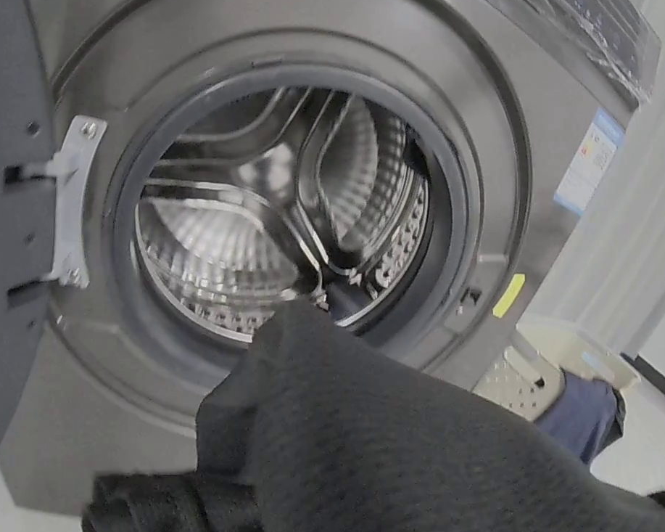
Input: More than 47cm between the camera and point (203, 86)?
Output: nope
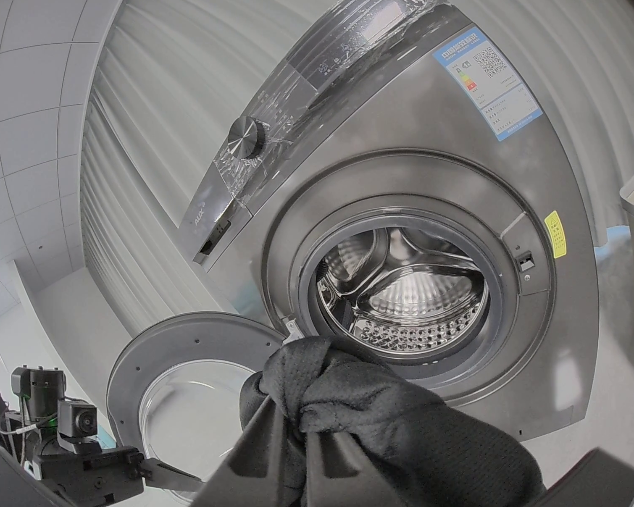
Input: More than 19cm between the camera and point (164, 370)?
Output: yep
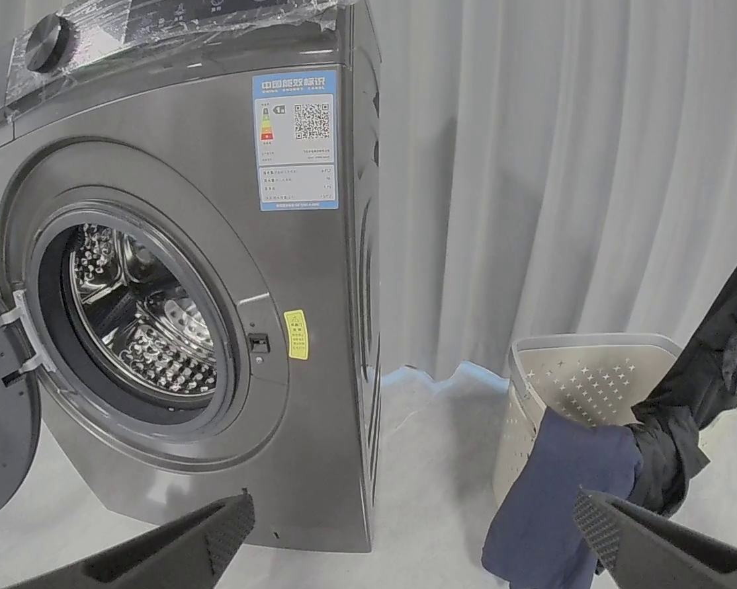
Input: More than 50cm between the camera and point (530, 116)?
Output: yep
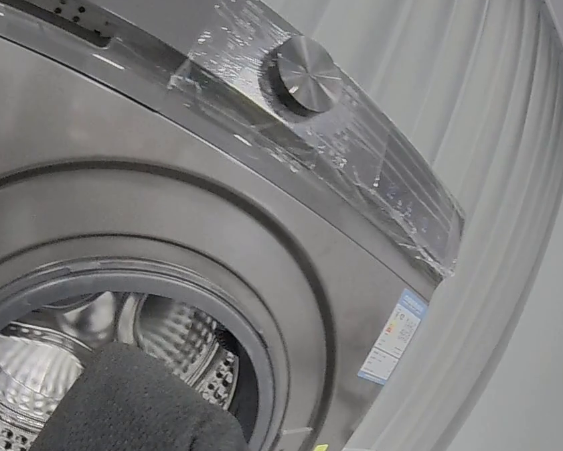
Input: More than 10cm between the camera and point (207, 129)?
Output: yep
